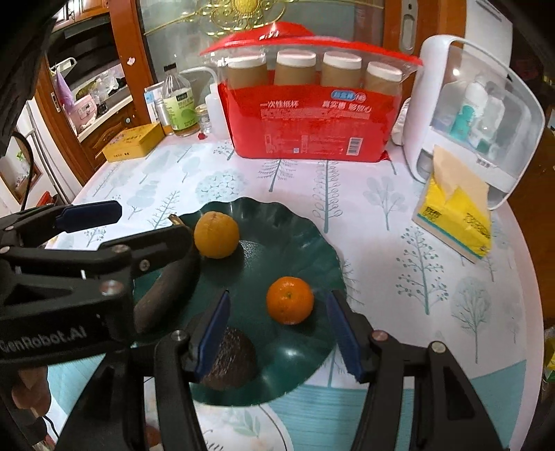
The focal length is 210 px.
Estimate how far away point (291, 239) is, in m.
0.25
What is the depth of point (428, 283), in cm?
21.8
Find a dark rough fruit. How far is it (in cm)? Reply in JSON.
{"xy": [234, 368], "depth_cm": 13.7}
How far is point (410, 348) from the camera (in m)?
0.07
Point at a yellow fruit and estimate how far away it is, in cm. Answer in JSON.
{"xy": [216, 230], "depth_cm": 21.7}
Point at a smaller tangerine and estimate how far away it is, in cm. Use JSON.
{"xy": [290, 298], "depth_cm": 18.5}
